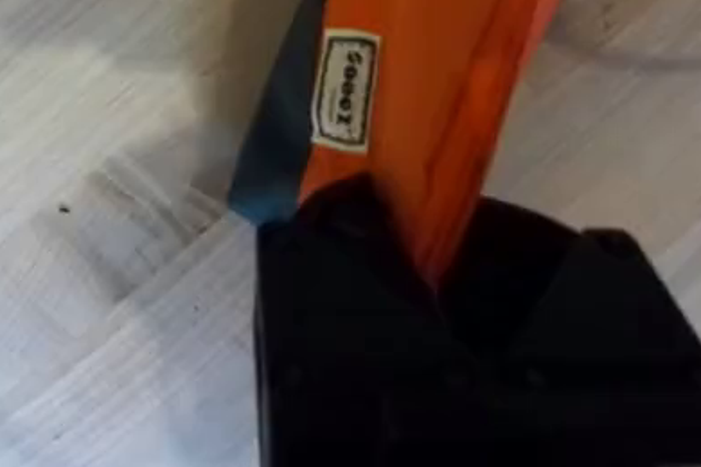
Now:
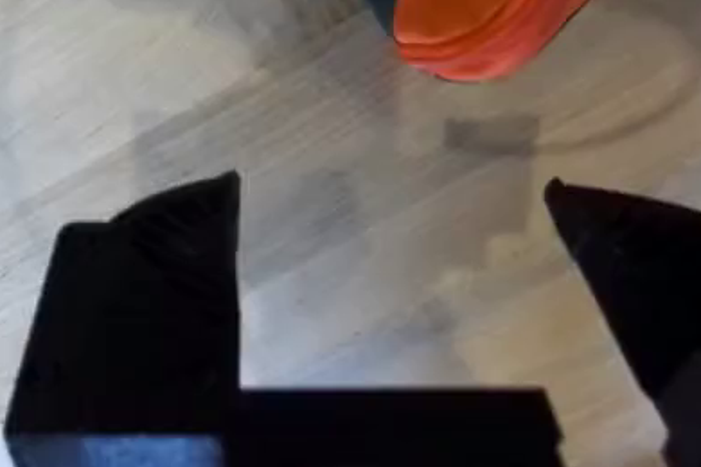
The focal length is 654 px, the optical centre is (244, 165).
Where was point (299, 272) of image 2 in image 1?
out of view
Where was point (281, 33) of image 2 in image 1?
[136, 256]
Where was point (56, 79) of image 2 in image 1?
out of view
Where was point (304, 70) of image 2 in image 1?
[172, 292]
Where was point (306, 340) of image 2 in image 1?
out of view
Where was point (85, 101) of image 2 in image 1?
out of view
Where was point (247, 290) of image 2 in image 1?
out of view
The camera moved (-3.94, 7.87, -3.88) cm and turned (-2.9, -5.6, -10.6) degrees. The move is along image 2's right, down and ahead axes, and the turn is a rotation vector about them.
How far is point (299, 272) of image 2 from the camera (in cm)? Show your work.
Match in image 1: out of view, so can't triangulate
Depth by eye ≈ 32.5 cm
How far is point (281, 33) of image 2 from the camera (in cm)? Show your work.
Match in image 1: (136, 256)
Lens distortion: small
Without the rotation = (136, 256) rotated by (2.9, 5.6, 10.6) degrees = (189, 207)
Parallax in y = 207 − 33 = 174 px
Pixels from centre = 207 − 165 = 42 px
Depth = (focal length × move down − pixels from centre × move ahead) ÷ parallax = (654 × 7.87 − 42 × (-3.88)) ÷ 174 = (5146.98 − (-162.96)) ÷ 174 = 5309.94 ÷ 174 = 30.5 cm
